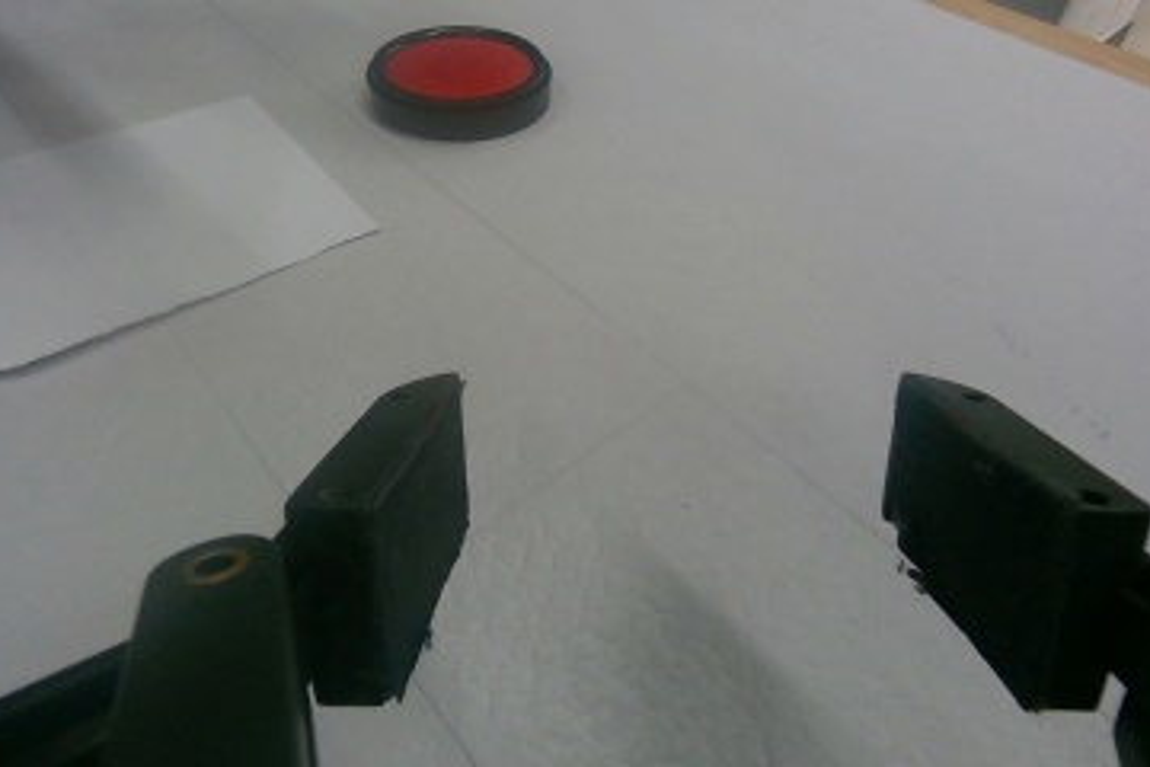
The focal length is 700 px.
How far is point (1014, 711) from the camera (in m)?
0.129
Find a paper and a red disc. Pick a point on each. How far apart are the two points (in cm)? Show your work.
Paper: at (107, 228), depth ≈ 20.7 cm
Red disc: at (455, 68), depth ≈ 26.2 cm
Offset across the image ≈ 11.7 cm
Depth offset = 26.2 − 20.7 = 5.5 cm
Distance = √(offset across the image² + depth offset²) = √(11.7² + 5.5²) = 12.9 cm
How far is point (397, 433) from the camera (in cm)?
8.0
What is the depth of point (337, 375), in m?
0.174
